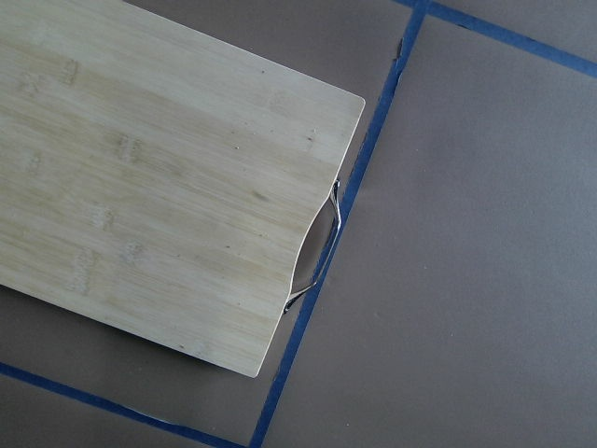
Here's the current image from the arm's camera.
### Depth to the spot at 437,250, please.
356 mm

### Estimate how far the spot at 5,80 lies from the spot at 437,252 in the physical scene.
366 mm

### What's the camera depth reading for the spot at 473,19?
336 mm

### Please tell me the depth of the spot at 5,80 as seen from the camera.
329 mm

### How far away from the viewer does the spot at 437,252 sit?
356 mm

